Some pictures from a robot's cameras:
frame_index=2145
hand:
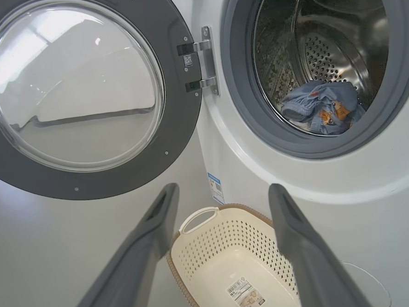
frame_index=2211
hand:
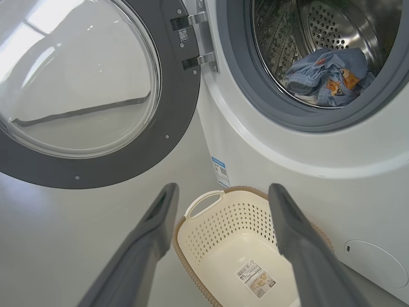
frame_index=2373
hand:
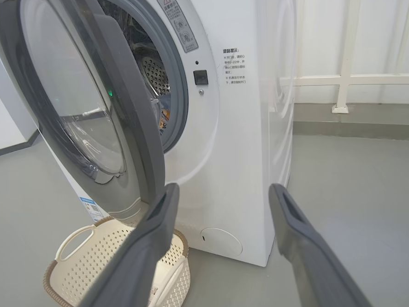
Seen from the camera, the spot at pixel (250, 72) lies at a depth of 28.2 centimeters.
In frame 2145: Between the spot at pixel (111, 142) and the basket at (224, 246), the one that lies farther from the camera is the basket at (224, 246).
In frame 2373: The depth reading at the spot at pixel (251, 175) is 36.3 centimeters.
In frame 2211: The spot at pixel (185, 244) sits 47.3 centimeters from the camera.
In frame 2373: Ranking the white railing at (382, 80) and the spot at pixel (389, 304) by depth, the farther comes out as the white railing at (382, 80).
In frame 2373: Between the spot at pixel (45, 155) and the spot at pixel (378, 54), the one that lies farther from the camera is the spot at pixel (45, 155).
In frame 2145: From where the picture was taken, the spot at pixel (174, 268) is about 42.2 centimeters away.
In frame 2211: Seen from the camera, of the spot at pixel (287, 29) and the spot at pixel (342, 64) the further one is the spot at pixel (287, 29).
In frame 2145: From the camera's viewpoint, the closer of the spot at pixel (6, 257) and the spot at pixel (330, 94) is the spot at pixel (330, 94).
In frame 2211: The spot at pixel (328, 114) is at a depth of 31.1 centimeters.
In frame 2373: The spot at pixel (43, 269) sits 62.2 centimeters from the camera.
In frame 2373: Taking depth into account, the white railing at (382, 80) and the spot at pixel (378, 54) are 10.4 centimeters apart.
